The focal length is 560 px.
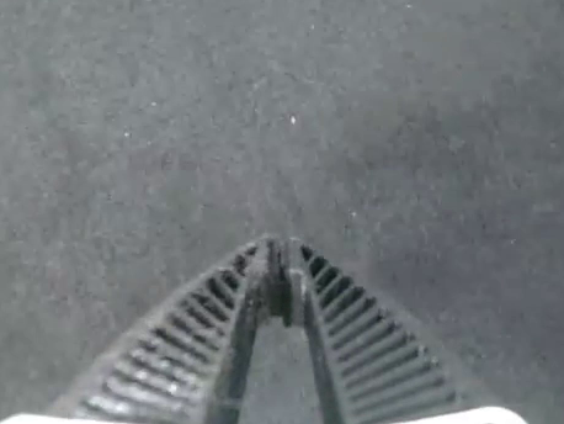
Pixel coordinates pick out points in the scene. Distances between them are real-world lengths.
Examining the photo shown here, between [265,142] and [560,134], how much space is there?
79 mm

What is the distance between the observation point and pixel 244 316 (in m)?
0.11

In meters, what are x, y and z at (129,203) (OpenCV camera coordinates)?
(-0.043, -0.002, 0.164)

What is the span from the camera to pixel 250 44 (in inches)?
6.23

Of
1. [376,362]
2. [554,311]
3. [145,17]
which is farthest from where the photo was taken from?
[145,17]

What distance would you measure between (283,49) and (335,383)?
0.326 ft

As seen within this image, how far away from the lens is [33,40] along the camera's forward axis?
0.558 feet

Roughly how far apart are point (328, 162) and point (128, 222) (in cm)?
6.0

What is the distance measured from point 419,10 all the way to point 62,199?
11.5 centimetres

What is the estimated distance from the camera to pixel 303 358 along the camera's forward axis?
154mm

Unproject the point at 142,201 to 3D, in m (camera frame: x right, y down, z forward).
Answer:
(-0.040, -0.003, 0.163)

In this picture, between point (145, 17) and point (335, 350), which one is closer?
point (335, 350)

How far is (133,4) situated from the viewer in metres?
0.17

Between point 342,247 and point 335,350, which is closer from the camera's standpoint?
point 335,350

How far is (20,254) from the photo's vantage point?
0.557ft

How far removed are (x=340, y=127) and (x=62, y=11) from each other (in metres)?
0.09

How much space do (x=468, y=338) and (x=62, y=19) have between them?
0.484 ft

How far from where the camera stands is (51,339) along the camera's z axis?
0.17 meters

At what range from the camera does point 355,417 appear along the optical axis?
0.08 meters

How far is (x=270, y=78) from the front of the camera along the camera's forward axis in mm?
157

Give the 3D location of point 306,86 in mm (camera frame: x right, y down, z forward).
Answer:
(7, -35, 155)

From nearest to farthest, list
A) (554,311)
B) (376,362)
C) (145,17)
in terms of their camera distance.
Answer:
(376,362), (554,311), (145,17)
